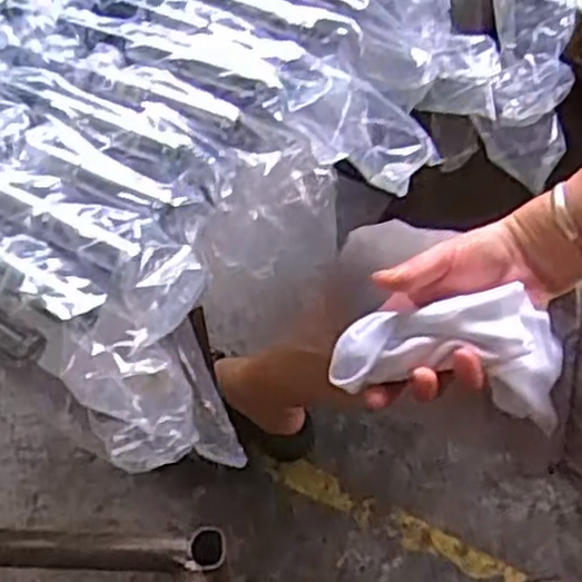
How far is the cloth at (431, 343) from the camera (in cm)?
51.5
